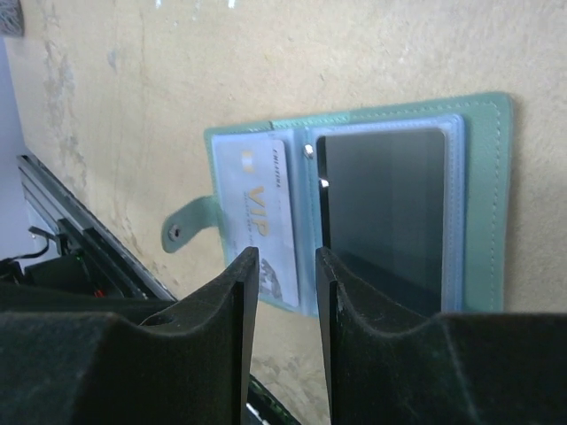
Compared with the fingertips, the card holder at (485,112) sits off to the side by 0.064 metres right.
The gripper's remaining advance to be level with the card holder at (485,112) is 0.014 metres.
